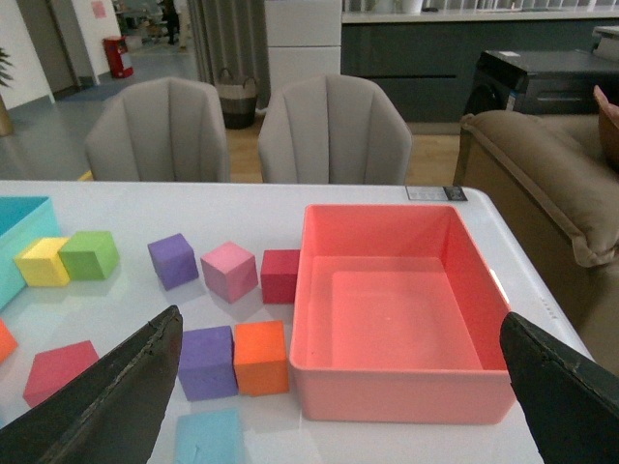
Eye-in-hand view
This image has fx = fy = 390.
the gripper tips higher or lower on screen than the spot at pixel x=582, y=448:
higher
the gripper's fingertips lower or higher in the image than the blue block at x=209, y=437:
higher
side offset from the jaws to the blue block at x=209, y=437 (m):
left 0.10
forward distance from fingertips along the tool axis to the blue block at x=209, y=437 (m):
0.14
